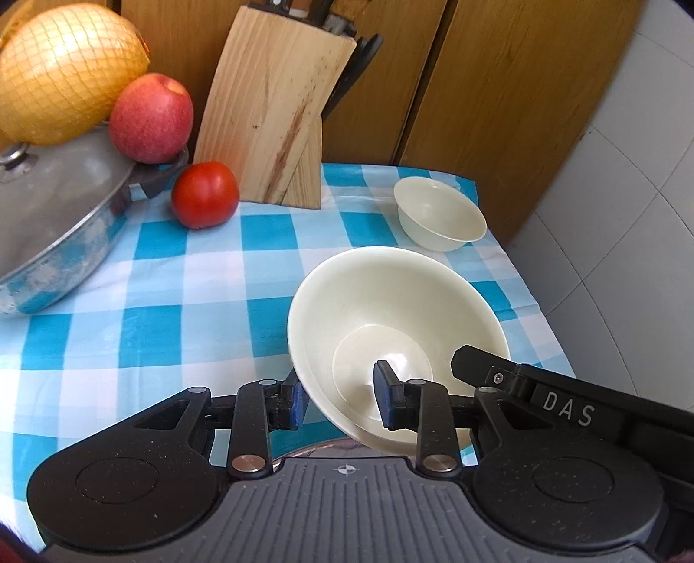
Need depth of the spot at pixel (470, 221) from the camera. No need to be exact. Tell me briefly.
Looks like 36 centimetres.
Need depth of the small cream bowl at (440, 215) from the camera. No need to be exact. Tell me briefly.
Looks like 38 centimetres.
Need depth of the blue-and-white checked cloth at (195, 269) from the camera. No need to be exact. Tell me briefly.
Looks like 27 centimetres.
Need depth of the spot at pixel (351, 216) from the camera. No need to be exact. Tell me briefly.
Looks like 36 centimetres.
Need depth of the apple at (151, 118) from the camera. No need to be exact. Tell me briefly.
Looks like 19 centimetres.
